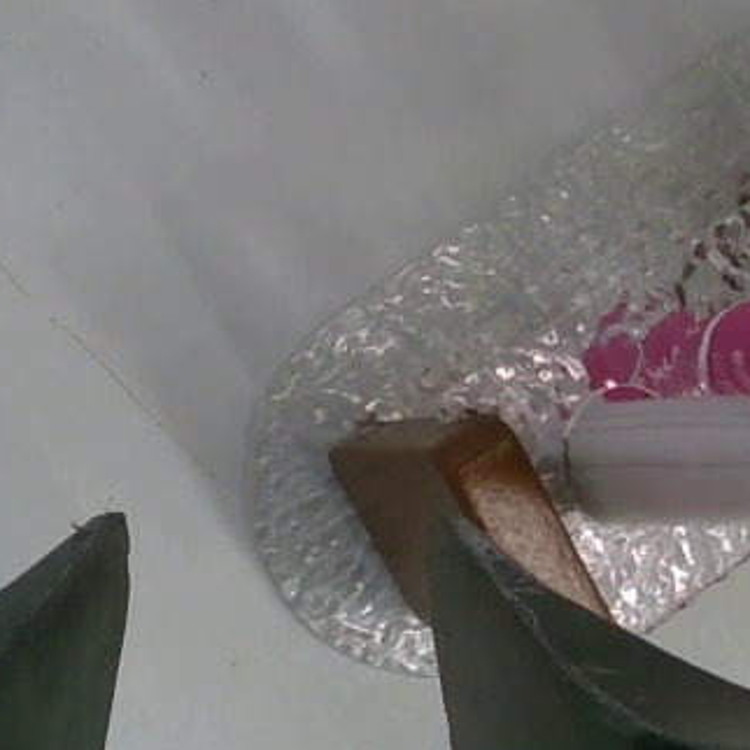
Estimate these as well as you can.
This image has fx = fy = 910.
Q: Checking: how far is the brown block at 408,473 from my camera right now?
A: It's 21.0 centimeters away.
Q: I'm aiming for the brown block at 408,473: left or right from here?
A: Right.
